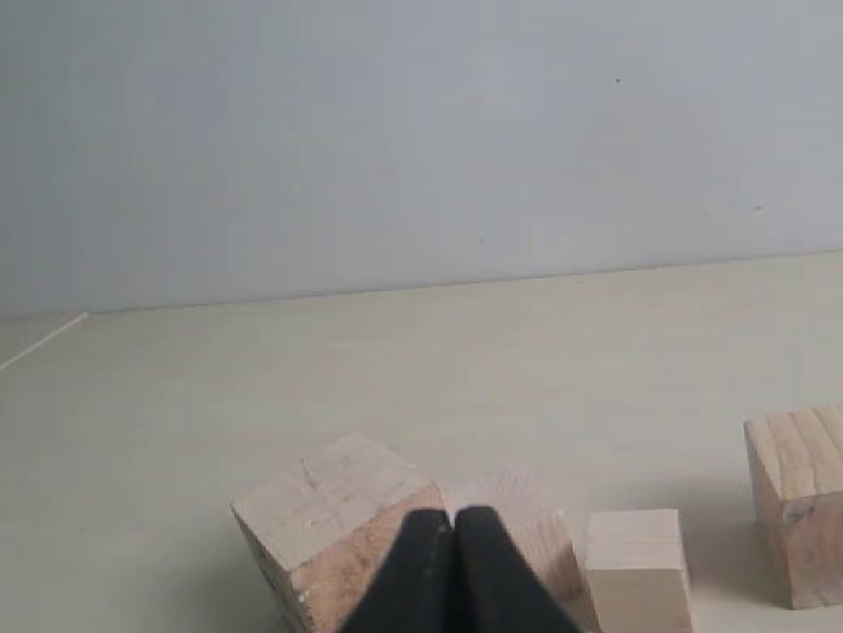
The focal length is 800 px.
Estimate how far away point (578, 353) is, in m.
0.601
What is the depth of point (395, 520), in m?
0.358
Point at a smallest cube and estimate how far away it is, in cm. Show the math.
Pixel: (638, 578)
Edges: (586, 575), (686, 571)
Apparent span = √((686 - 586)² + (575 - 571)²) = 100 px
Physical span ≈ 4.2 cm
Depth = focal length · physical span / apparent span = 800 · 4.2 / 100 = 33.6 cm
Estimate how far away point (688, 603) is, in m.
0.347
